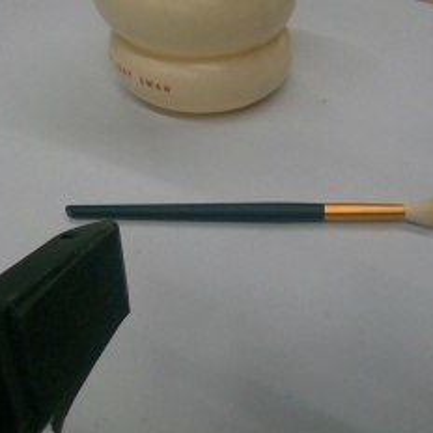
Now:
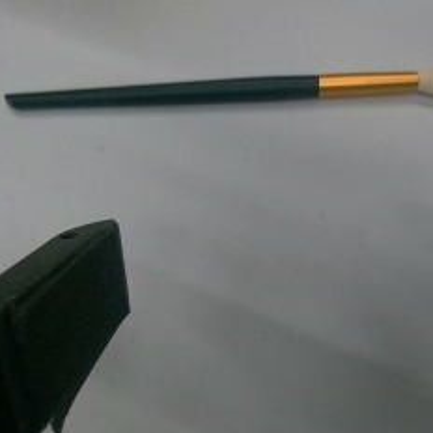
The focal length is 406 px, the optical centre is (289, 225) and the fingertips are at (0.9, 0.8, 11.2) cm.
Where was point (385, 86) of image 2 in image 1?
[378, 214]
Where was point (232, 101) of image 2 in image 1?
[252, 220]
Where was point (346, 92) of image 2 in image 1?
[346, 217]
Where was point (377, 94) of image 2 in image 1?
[372, 220]
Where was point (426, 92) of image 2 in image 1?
[412, 221]
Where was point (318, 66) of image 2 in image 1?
[324, 197]
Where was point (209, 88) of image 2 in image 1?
[235, 209]
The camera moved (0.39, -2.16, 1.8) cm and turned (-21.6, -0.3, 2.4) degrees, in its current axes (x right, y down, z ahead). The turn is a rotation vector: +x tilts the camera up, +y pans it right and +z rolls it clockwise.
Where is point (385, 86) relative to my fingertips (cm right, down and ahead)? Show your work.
Match in image 1: (378, 214)
Lens distortion: small
Corrected for the turn = (378, 214) rotated by (21.6, 0.3, -2.4) degrees = (384, 47)
Disparity in y = 47 - 86 = -39 px
Pixels from centre = 47 - 225 = -178 px
Depth = (focal length * move down - pixels from centre * move ahead) / disparity = (406 * (-2.16) - (-178) * 1.8) / (-39) = (-876.96 - (-320.4)) / (-39) = -556.56 / (-39) = 14.3 cm
Right of the camera = (x - centre x) * depth / focal length = (385 - 289) * 14.3 / 406 = 3.4 cm
Down from the camera = (y - centre y) * depth / focal length = (86 - 225) * 14.3 / 406 = -4.9 cm
From the fingertips = (right, down, depth) - fingertips = (3.4, -4.9, 14.3) - (0.9, 0.8, 11.2) = (2.5, -5.7, 3.1) cm
If I closed now, would that point be between the fingertips? no
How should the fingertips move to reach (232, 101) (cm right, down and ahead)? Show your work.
Match in image 1: (252, 220)
Lens distortion: small
Corrected for the turn = (252, 220) rotated by (21.6, 0.3, -2.4) degrees = (248, 60)
Disparity in y = 60 - 101 = -41 px
Pixels from centre = 60 - 225 = -165 px
Depth = (focal length * move down - pixels from centre * move ahead) / disparity = (406 * (-2.16) - (-165) * 1.8) / (-41) = (-876.96 - (-297)) / (-41) = -579.96 / (-41) = 14.1 cm
Right of the camera = (x - centre x) * depth / focal length = (232 - 289) * 14.1 / 406 = -2.0 cm
Down from the camera = (y - centre y) * depth / focal length = (101 - 225) * 14.1 / 406 = -4.3 cm
From the fingertips = (right, down, depth) - fingertips = (-2.0, -4.3, 14.1) - (0.9, 0.8, 11.2) = (-2.9, -5.1, 2.9) cm
If I closed now, would that point be between the fingertips? no
